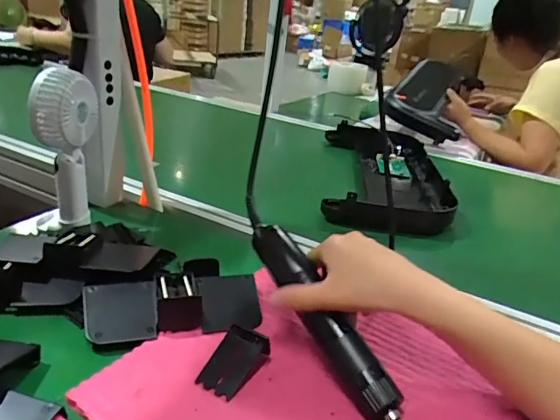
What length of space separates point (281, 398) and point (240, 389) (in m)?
0.034

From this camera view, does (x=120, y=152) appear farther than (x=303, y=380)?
Yes

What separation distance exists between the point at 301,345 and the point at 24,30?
1.904m

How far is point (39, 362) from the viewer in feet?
1.258

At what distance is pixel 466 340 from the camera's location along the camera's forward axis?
373 millimetres

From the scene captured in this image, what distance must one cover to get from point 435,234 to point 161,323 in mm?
451

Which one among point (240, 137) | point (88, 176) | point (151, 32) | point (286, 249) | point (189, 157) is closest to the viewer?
point (286, 249)

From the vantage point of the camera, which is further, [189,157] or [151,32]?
[151,32]

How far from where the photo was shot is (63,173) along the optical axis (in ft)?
1.784

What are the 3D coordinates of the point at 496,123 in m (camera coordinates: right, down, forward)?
(0.684, -0.275, 1.494)

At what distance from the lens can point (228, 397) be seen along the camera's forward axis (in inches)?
14.40

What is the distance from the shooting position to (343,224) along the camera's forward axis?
702 mm

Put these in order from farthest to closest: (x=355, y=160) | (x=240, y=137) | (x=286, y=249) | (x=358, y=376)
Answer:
(x=240, y=137)
(x=355, y=160)
(x=286, y=249)
(x=358, y=376)

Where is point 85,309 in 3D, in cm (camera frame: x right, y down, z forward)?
(-17.4, 8.9, 42.5)

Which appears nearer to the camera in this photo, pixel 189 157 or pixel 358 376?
pixel 358 376

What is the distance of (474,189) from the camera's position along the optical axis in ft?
3.798

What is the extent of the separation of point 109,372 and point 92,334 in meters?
0.046

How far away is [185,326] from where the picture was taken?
42.6 cm

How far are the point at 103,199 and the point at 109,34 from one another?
216 mm

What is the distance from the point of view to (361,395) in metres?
0.362

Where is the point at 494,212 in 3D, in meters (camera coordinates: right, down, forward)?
(0.560, 0.007, 1.239)

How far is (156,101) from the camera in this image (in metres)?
1.495

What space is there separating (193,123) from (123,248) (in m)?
1.036
